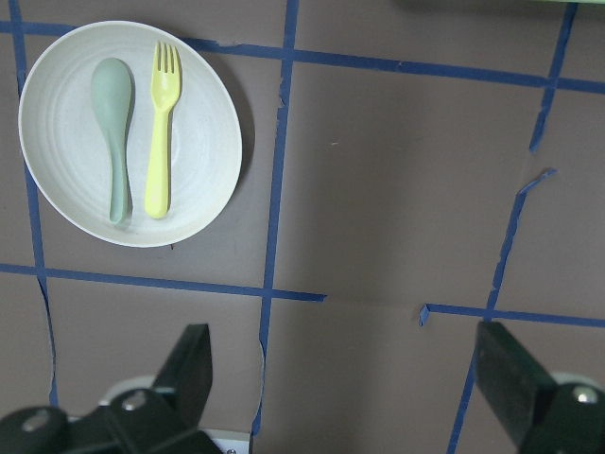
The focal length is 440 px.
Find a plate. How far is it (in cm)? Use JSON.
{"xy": [63, 147], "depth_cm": 42.4}
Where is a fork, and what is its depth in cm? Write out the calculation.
Position in the image: (166, 63)
Opposite edges: (159, 218), (168, 45)
Apparent size = √((168 − 159)² + (218 − 45)²) = 173 px
Actual size ≈ 15.8 cm
Depth = focal length × actual size / apparent size = 440 × 15.8 / 173 = 40.2 cm
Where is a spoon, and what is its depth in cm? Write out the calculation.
Position in the image: (112, 84)
Opposite edges: (112, 58), (112, 221)
Apparent size = 221 − 58 = 163 px
Actual size ≈ 15.3 cm
Depth = focal length × actual size / apparent size = 440 × 15.3 / 163 = 41.3 cm
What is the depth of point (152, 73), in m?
0.397
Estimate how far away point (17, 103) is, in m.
0.410
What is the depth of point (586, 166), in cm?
42.4
